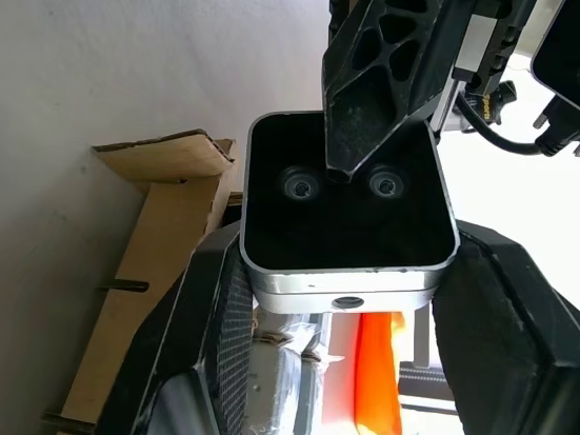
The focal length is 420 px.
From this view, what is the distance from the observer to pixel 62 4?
0.146m

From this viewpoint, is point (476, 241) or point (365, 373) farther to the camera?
point (365, 373)

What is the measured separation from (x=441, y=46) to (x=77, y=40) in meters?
0.131

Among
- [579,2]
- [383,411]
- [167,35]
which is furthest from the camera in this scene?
[383,411]

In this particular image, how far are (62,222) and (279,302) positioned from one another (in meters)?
0.096

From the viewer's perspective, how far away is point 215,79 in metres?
0.235

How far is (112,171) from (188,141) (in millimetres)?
43

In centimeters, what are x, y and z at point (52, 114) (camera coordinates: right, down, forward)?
(-8.2, -3.6, 14.3)

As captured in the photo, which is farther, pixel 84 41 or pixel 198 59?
pixel 198 59

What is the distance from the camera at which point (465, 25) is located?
3.83 inches

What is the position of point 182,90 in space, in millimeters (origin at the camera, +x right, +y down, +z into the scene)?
(-54, -65, 209)

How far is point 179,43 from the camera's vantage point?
0.681 feet

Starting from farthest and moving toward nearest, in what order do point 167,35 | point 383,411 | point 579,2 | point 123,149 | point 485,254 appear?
point 383,411, point 167,35, point 123,149, point 579,2, point 485,254

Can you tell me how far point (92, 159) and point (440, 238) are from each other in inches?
5.18

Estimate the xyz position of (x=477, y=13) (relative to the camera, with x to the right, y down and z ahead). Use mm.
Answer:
(53, -57, 112)

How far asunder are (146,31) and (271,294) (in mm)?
153

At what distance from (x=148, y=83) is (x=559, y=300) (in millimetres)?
178

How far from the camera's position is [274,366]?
20.1 centimetres

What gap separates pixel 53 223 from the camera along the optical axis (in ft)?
0.470

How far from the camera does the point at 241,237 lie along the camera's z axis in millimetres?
83

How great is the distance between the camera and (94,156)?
0.158 metres

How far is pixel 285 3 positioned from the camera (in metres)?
0.334

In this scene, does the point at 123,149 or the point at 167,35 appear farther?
the point at 167,35
